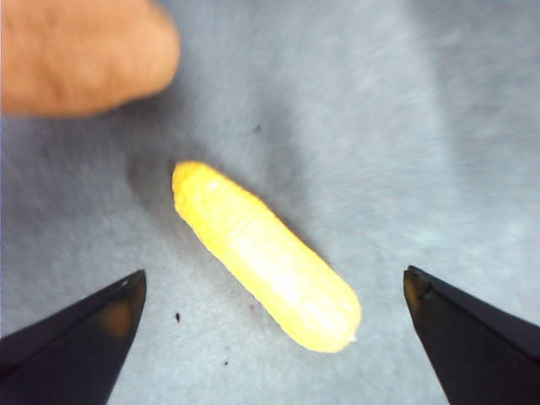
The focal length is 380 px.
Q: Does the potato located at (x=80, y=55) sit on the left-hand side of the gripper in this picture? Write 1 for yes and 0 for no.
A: 1
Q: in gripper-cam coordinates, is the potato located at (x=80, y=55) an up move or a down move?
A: Up.
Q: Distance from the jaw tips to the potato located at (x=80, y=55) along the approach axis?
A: ~61 mm.
